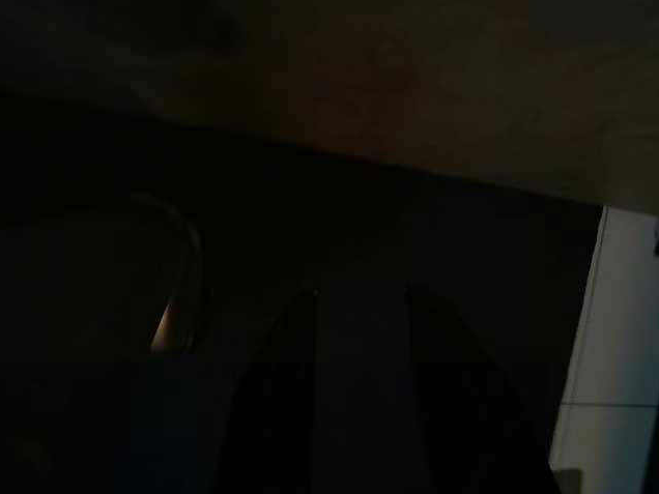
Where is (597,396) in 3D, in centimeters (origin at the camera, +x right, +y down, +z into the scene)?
(50.7, 28.2, 79.5)

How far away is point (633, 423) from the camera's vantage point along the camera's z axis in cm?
82.3

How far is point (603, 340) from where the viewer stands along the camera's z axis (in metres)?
0.79

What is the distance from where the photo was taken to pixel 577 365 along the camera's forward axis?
77.8cm

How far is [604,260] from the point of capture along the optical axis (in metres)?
0.77

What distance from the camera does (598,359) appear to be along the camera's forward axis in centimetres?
78.9

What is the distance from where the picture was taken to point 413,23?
220 mm

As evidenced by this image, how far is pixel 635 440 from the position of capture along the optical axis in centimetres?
82.8

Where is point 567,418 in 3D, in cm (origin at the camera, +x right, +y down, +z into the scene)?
(44.4, 32.0, 78.4)

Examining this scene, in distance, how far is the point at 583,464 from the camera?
80.1cm

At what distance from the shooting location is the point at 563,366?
77.3 cm

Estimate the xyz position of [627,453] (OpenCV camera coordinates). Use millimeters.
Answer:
(581, 402, 825)
